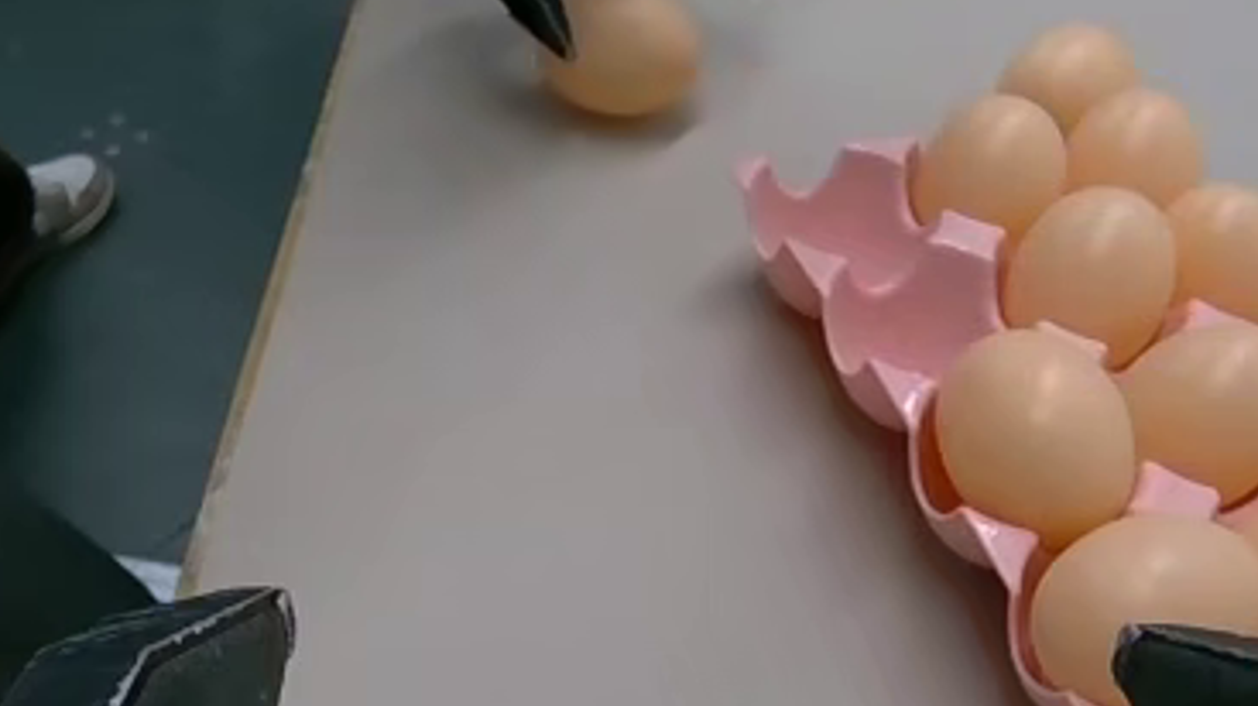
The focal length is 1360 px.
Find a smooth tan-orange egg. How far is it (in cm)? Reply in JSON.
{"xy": [1033, 423], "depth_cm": 28.3}
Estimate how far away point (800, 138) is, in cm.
41.3
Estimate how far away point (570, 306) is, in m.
0.350
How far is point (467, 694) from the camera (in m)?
0.274
